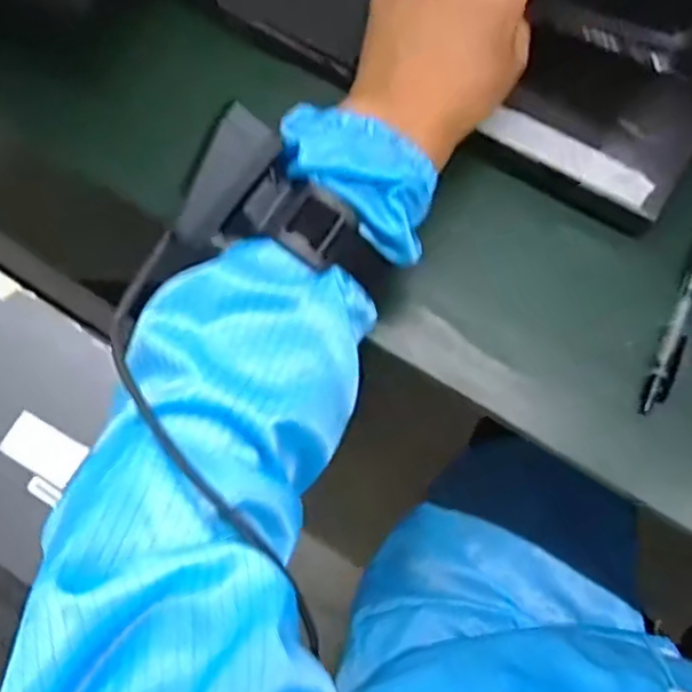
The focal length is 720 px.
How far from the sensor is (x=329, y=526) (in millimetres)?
1212

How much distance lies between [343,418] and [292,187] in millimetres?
119

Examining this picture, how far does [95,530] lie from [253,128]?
20.0 cm

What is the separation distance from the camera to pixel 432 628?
1.742ft

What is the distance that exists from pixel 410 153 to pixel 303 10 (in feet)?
0.516

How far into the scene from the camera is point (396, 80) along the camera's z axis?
0.371 m

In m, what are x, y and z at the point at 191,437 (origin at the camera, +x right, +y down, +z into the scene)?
(-0.067, 0.041, 0.312)

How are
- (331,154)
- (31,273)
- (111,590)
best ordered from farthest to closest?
1. (31,273)
2. (331,154)
3. (111,590)

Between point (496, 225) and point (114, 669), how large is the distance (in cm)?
33.2

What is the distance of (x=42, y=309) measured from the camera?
1.783ft

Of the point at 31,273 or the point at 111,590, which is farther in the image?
the point at 31,273

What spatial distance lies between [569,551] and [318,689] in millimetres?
418

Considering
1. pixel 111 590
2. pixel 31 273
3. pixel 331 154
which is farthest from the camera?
pixel 31 273

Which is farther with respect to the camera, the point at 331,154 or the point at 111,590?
the point at 331,154

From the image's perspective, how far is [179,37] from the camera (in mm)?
490

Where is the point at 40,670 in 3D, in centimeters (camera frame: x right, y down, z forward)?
(-10.0, 10.7, 23.1)

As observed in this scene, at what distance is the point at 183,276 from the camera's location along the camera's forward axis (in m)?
0.339

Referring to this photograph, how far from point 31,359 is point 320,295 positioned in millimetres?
299

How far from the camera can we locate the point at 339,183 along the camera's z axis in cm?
34.9

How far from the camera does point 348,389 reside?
1.168 ft

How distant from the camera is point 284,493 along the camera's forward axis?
339mm

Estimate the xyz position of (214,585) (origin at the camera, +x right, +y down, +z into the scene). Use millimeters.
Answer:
(-50, 92, 270)
